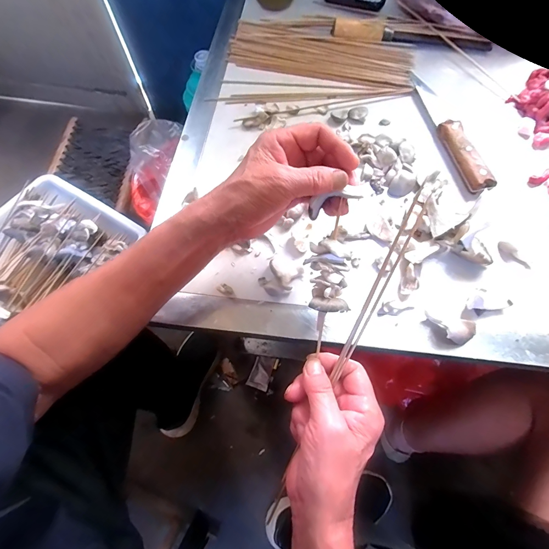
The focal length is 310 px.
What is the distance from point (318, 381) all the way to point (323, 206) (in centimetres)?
16.6

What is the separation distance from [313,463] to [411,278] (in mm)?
218

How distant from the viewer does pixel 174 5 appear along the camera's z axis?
79.1cm

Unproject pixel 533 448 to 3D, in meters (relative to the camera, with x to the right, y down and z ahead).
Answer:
(0.353, 0.237, 0.419)

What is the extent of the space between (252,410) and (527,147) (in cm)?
74.1

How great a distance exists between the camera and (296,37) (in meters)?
0.510

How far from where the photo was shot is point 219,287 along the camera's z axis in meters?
0.345

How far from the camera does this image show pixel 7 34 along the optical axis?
3.496 feet

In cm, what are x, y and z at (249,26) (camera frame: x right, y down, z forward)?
(-4.4, -43.2, 53.5)

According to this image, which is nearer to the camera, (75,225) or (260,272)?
(260,272)

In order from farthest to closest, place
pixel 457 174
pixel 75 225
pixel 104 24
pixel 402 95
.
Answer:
pixel 104 24 → pixel 75 225 → pixel 402 95 → pixel 457 174

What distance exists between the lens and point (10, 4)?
101.0 centimetres

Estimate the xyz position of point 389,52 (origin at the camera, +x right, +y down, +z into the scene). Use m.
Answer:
(0.187, -0.361, 0.500)

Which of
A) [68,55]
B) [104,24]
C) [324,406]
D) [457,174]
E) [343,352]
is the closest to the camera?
[324,406]

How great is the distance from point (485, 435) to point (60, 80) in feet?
5.237

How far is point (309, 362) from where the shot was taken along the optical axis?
0.279 meters

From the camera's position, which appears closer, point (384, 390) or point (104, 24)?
point (384, 390)

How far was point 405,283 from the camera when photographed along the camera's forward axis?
34.4 cm

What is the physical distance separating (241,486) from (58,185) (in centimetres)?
76.3

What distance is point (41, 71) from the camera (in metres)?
1.109

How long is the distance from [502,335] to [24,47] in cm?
160.5

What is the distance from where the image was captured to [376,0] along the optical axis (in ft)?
1.776

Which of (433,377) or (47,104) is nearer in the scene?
(433,377)
